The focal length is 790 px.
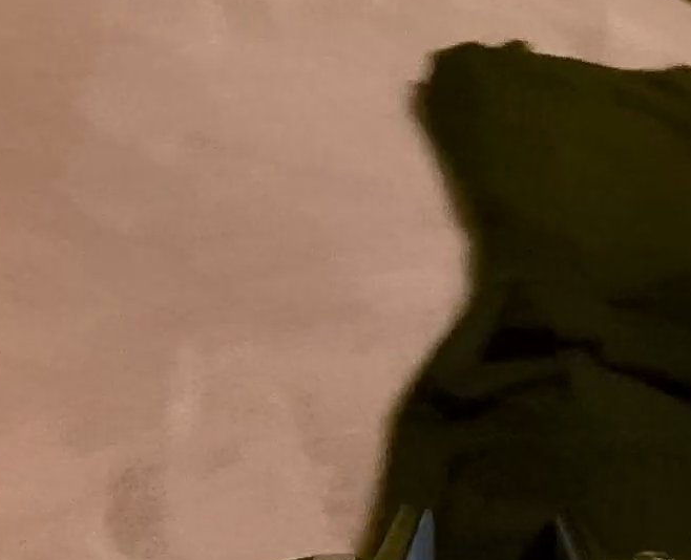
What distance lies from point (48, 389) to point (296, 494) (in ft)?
0.217

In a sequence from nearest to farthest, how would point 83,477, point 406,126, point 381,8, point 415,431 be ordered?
point 83,477
point 415,431
point 406,126
point 381,8

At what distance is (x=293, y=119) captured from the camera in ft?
0.921

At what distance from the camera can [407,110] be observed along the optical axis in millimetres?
307

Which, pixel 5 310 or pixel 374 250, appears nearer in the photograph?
pixel 5 310

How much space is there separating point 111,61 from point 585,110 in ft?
0.646

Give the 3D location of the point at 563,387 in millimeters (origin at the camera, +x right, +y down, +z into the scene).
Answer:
(59, 29, 207)

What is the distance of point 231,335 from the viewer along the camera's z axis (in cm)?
21.1

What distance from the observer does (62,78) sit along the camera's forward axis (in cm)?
25.6

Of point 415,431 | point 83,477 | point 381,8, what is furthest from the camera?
point 381,8

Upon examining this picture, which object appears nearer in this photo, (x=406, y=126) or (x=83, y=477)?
(x=83, y=477)

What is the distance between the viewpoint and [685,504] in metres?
0.205

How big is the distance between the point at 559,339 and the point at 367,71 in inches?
6.00

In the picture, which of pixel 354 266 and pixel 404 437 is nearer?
pixel 404 437

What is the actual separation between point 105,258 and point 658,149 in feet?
0.800

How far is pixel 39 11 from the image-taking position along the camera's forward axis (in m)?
0.275

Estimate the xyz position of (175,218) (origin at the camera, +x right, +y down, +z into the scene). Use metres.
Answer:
(-0.051, -0.019, 0.232)

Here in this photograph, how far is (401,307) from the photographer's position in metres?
0.236

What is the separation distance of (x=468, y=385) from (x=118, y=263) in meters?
0.102

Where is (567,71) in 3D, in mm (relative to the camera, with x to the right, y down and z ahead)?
(99, -97, 343)

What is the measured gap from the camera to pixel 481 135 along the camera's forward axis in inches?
11.38

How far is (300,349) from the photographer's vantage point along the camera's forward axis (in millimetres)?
215

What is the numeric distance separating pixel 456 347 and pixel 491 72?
15.4 centimetres
